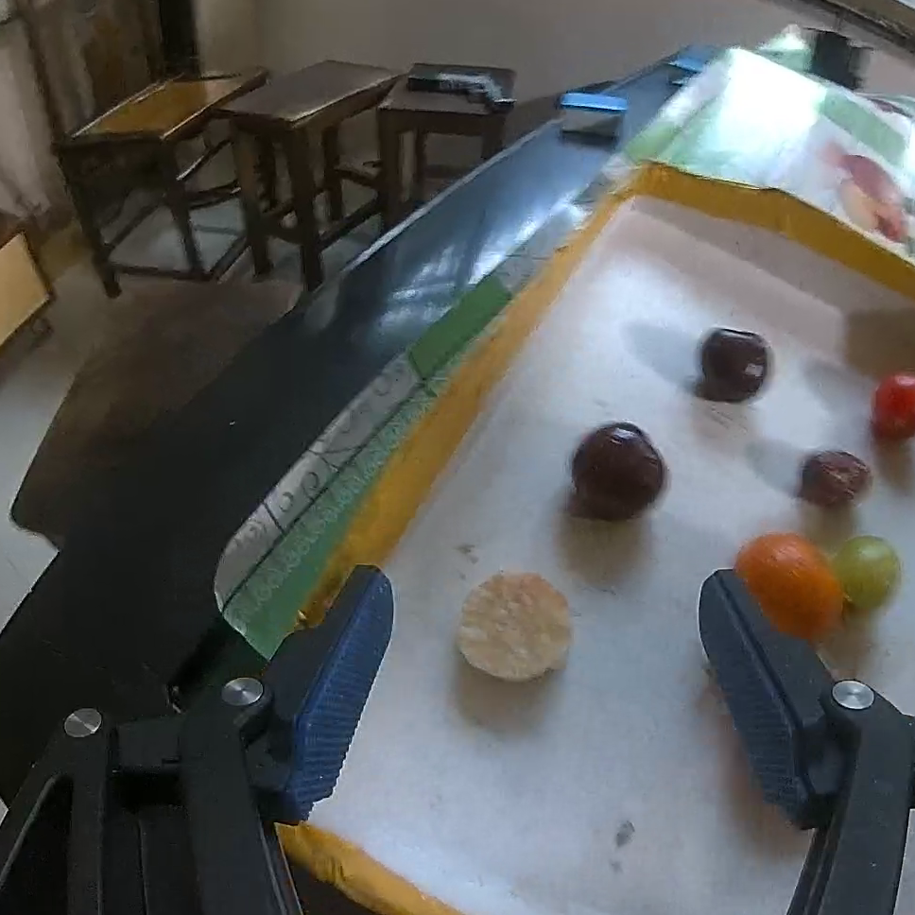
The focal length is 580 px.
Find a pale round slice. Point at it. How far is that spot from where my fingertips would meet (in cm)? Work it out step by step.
Where the fingertips would meet: pixel (542, 592), depth ~ 13.1 cm
Pale round slice: pixel (516, 622), depth ~ 14.5 cm
Ahead = object depth - fingertip depth = 14.5 - 13.1 = 1.4 cm
Right of the fingertips ~ -0.7 cm
Down from the fingertips ~ 1.2 cm
Total distance = sqrt(ahead**2 + right**2 + down**2) = sqrt(1.4**2 + (-0.7)**2 + 1.2**2) = 2.0 cm
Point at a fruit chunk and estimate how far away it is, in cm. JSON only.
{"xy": [785, 571], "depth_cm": 14.6}
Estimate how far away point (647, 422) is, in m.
0.21
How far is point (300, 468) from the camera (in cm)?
14.4
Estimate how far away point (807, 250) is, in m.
0.26
